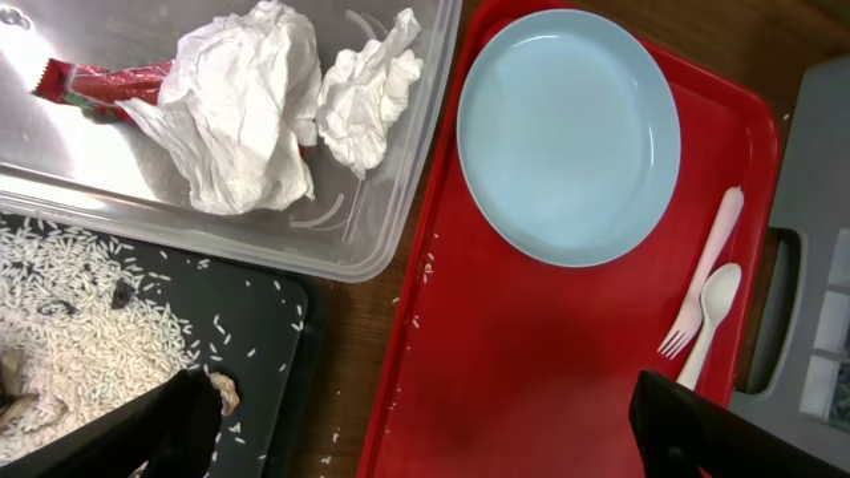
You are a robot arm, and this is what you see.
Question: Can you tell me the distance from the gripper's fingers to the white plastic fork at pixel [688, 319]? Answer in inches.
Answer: 13.2 inches.

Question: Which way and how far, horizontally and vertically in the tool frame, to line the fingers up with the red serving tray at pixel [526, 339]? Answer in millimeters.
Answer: 76 millimeters right and 136 millimeters down.

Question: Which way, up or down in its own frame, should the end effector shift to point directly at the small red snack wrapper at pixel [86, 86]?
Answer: Up.

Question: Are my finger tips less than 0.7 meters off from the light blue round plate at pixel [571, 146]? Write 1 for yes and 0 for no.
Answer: 1

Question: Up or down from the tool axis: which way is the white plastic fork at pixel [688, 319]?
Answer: Down.

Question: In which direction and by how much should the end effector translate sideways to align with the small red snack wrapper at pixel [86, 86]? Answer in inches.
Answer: 7.0 inches left.

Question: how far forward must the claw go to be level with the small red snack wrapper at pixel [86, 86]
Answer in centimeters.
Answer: 16.6 centimeters.

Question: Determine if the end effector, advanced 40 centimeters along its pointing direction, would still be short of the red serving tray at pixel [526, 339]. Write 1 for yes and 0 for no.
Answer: 0

